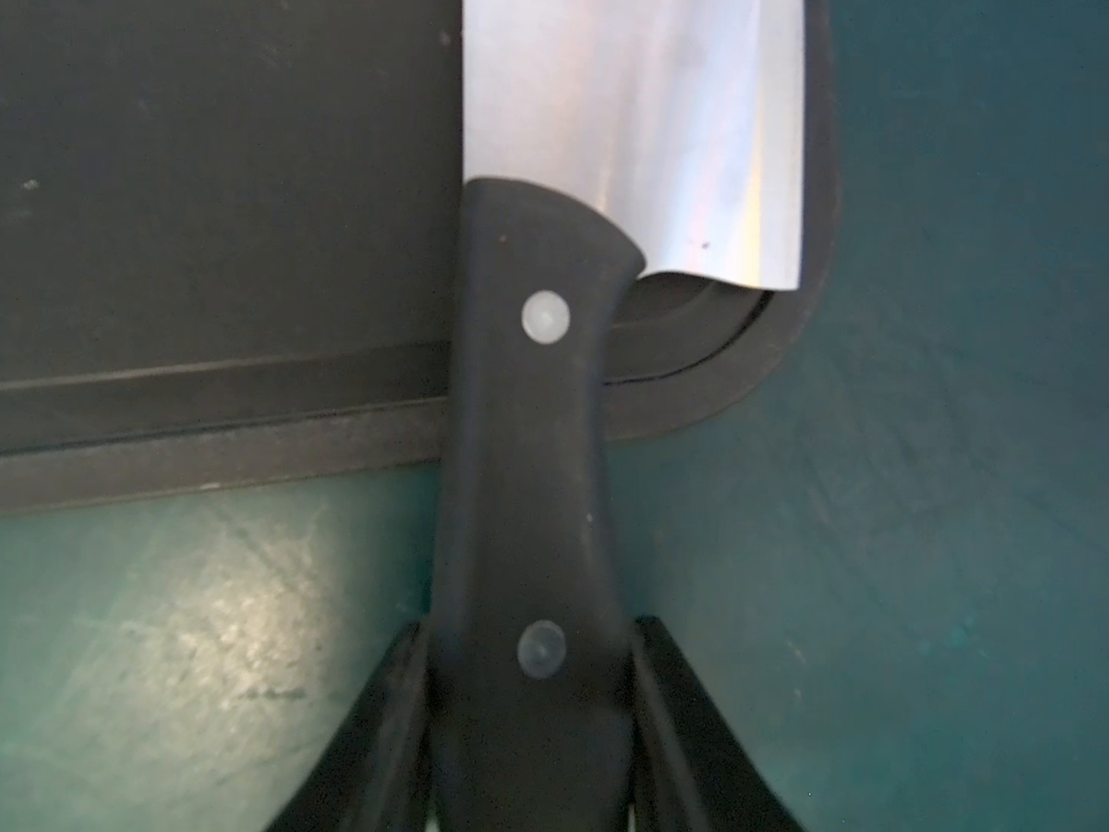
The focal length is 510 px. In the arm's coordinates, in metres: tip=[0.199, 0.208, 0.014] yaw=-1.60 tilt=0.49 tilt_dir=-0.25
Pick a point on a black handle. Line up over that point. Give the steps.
Black handle: pixel (532, 730)
Spot straight below the gripper: (515, 667)
Error right in the image ≈ 0.000 m
Error up in the image ≈ 0.001 m
Image right, in the arm's axes = (cos(yaw), sin(yaw)) = (cos(-1.60), sin(-1.60)) = (-0.029, -1.000)
Image up, in the arm's axes = (-sin(yaw), cos(yaw)) = (1.000, -0.029)
Move = error right × image right + error up × image up = 0.000 × (-0.029, -1.000) + 0.001 × (1.000, -0.029) = (0.001, 0.000) m
Target = tip + move = (0.199, 0.208) + (0.001, 0.000) = (0.200, 0.208) m
Length of the move = √(0.001² + 0.000²) = 0.001 m
Already lined up (within 0.02 m)? 0.001 < 0.02, so yes
